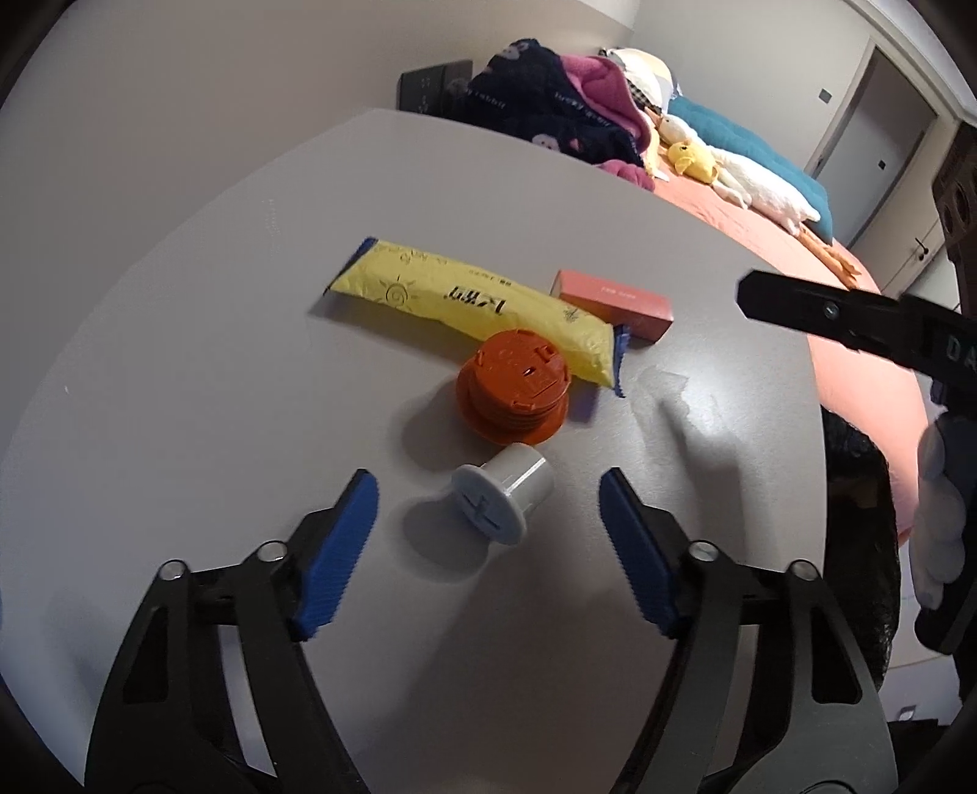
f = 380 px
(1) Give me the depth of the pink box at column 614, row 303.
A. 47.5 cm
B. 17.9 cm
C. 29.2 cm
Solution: B
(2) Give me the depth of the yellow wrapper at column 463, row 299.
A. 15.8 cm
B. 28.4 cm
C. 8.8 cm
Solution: A
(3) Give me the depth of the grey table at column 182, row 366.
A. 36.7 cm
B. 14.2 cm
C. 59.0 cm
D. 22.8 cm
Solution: B
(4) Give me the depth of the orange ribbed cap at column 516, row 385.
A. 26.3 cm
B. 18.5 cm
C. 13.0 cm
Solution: C
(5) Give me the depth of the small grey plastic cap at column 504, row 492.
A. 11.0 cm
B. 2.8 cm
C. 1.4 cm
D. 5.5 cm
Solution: A
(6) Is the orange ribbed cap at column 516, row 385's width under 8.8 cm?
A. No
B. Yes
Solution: B
